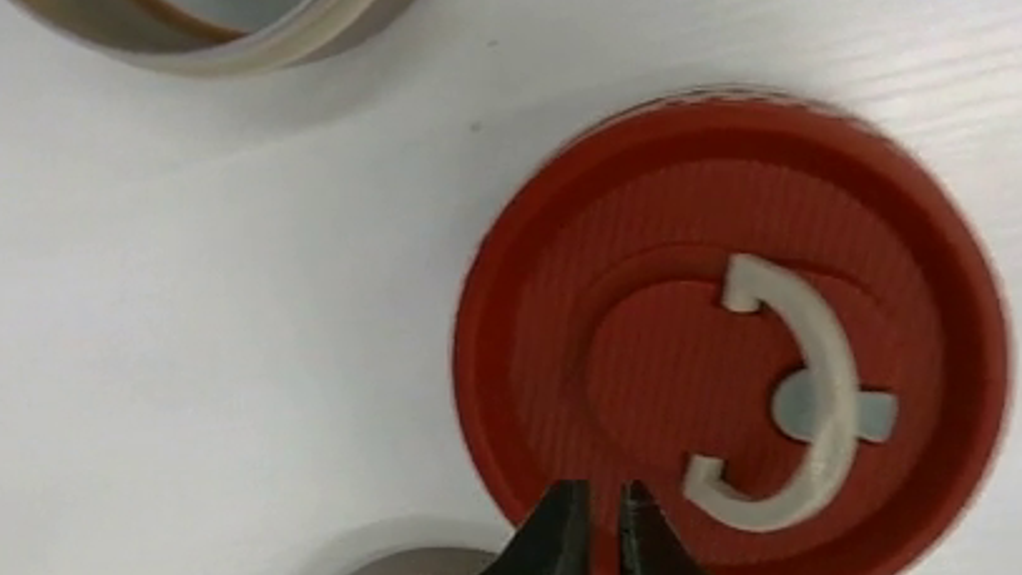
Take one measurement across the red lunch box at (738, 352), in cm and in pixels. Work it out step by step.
Actual span ~ 11.3 cm
Endpoints: (458, 306), (1008, 398)
Apparent span = sqrt((1008 - 458)**2 + (398 - 306)**2) = 558 px
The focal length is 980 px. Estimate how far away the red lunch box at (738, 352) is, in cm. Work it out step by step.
Distance from the camera = focal length * actual span / apparent span = 980 * 11.3 / 558 = 19.8 cm
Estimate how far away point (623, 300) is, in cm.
20.2
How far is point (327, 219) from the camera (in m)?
0.267
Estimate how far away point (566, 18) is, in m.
0.241
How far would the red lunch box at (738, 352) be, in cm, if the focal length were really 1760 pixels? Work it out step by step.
Distance from the camera = focal length * actual span / apparent span = 1760 * 11.3 / 558 = 35.6 cm
